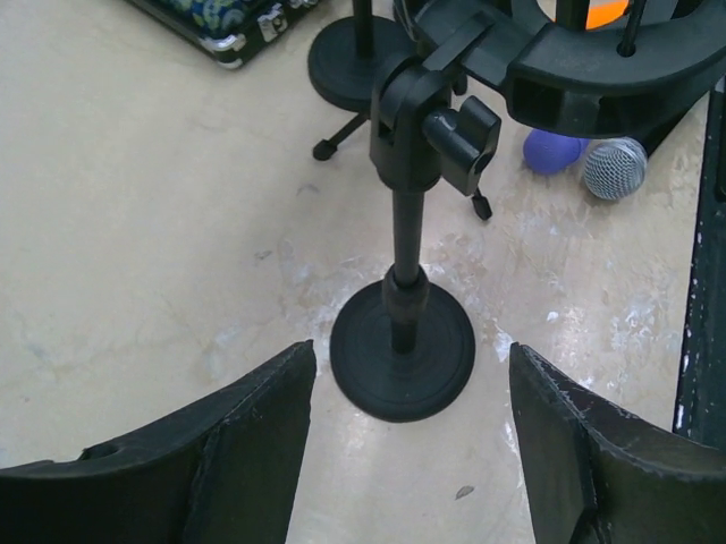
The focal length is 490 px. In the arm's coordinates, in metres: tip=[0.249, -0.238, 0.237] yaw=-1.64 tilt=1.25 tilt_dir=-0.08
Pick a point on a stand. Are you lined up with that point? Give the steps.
Stand: pixel (401, 340)
Spot straight below the gripper: (410, 433)
Offset right in the image ≈ -0.008 m
Offset up in the image ≈ 0.057 m
Image right, in the arm's axes = (cos(yaw), sin(yaw)) = (cos(-1.64), sin(-1.64)) = (-0.069, -0.998)
Image up, in the arm's axes = (-sin(yaw), cos(yaw)) = (0.998, -0.069)
Move = offset right · image right + offset up · image up = -0.008 · (-0.069, -0.998) + 0.057 · (0.998, -0.069) = (0.057, 0.004) m
New position = tip + move = (0.249, -0.238) + (0.057, 0.004) = (0.306, -0.234) m
Distance to move = √(0.057² + 0.004²) = 0.057 m
Lined up (within 0.02 m)? 0.057 ≥ 0.02, so no
